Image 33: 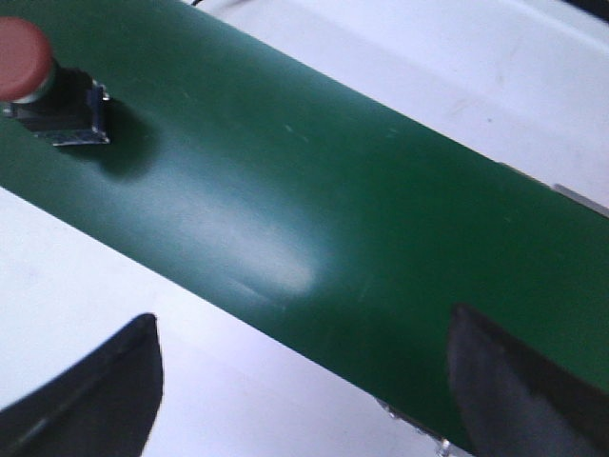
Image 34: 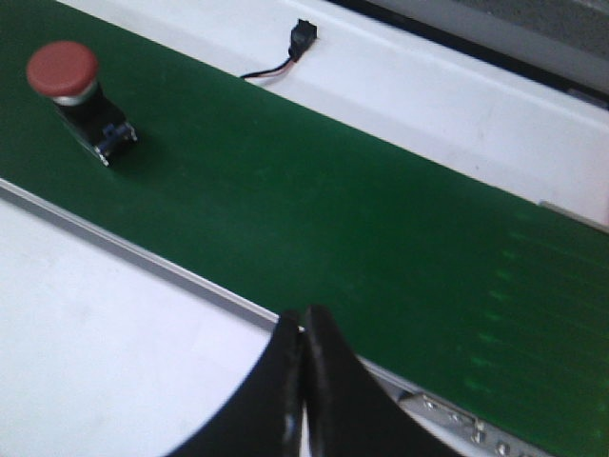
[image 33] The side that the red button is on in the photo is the left.
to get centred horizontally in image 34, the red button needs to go right.
